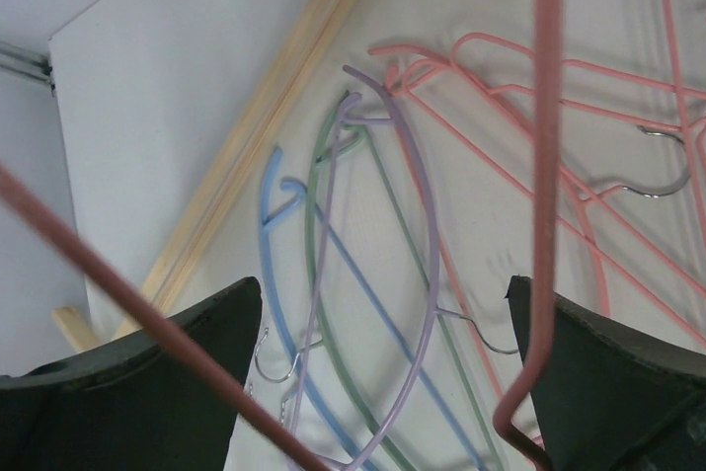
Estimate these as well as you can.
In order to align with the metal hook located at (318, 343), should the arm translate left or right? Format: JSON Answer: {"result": "left"}
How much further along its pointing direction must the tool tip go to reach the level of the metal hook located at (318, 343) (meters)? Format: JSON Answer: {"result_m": 0.103}
